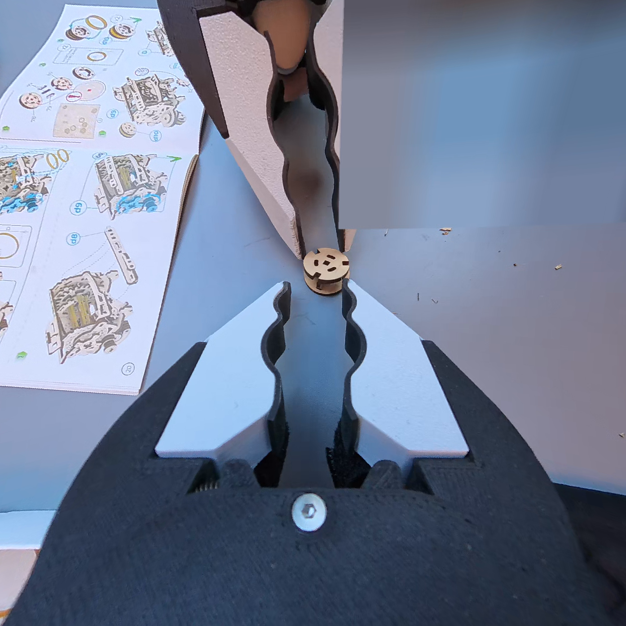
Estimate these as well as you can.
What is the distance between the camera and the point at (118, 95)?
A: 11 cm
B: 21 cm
B
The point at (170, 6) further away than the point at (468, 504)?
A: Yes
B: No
A
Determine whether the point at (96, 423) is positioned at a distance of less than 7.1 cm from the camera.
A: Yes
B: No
B
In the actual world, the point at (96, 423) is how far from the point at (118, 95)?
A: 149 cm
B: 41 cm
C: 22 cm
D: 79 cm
C
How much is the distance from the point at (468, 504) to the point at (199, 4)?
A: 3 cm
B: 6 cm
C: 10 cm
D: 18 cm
D
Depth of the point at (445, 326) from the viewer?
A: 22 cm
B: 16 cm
B
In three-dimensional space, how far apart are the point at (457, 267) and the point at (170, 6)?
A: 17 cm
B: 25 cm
A
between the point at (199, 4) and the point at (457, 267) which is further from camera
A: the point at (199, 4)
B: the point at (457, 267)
B
